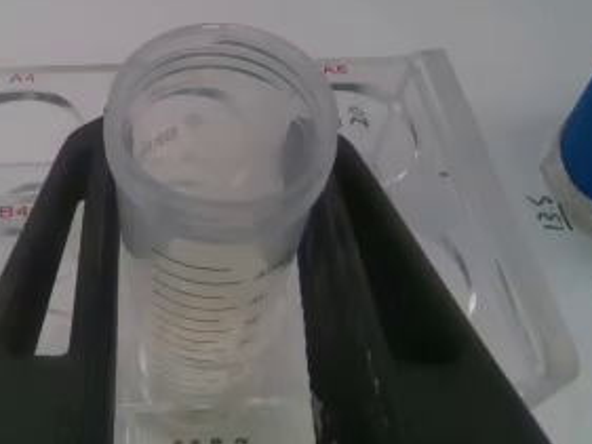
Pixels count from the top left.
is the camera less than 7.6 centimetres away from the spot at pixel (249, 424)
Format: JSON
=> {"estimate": false}
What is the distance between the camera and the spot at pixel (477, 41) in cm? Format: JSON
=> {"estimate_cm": 27.8}
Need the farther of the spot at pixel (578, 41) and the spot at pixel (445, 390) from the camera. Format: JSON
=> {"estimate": "spot at pixel (578, 41)"}
